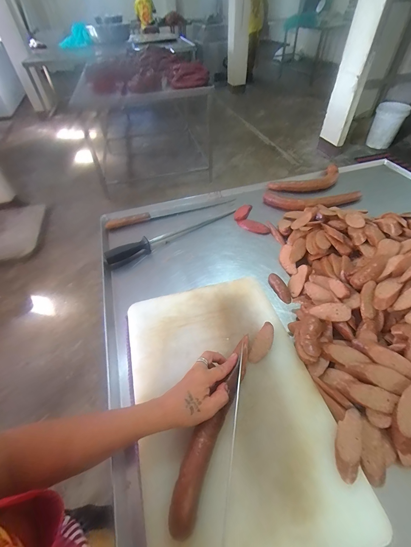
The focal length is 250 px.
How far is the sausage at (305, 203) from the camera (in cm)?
78.2
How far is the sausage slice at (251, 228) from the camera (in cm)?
72.9
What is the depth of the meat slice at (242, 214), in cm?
77.3
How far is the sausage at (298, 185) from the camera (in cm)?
86.6
